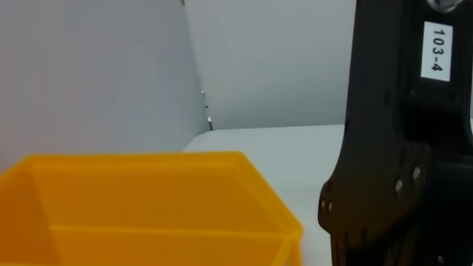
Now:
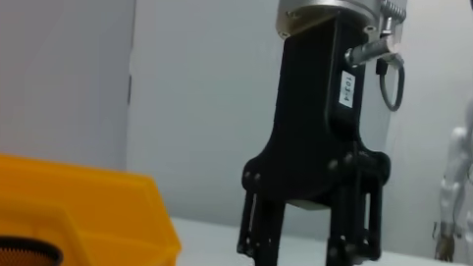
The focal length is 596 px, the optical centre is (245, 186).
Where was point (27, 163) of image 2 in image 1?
[89, 162]
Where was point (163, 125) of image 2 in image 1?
[231, 18]
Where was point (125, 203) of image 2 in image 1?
[217, 191]
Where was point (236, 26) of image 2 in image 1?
out of view
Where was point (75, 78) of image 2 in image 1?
[112, 4]
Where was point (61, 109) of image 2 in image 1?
[109, 51]
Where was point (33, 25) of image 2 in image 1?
out of view
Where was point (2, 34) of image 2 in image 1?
out of view
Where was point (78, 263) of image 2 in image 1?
out of view
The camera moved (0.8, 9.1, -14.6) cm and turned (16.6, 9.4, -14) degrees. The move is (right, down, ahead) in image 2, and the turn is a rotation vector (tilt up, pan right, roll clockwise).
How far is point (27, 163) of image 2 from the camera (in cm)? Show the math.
In image 1: (89, 162)
Lens distortion: small
Without the rotation = (89, 162) rotated by (-16.6, -9.4, 14) degrees = (-36, 287)
Parallax in y = 287 - 163 = 124 px
Pixels from centre = 287 - 186 = 101 px
Depth = (focal length * move down - pixels from centre * move ahead) / parallax = (596 * 9.1 - 101 * (-14.6)) / 124 = (5423.6 - (-1474.6)) / 124 = 6898.2 / 124 = 55.6 cm
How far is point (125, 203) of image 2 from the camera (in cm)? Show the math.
In image 1: (217, 191)
Lens distortion: small
Without the rotation = (217, 191) rotated by (-16.6, -9.4, 14) degrees = (92, 350)
Parallax in y = 350 - 203 = 147 px
Pixels from centre = 350 - 186 = 164 px
Depth = (focal length * move down - pixels from centre * move ahead) / parallax = (596 * 9.1 - 164 * (-14.6)) / 147 = (5423.6 - (-2394.4)) / 147 = 7818 / 147 = 53.2 cm
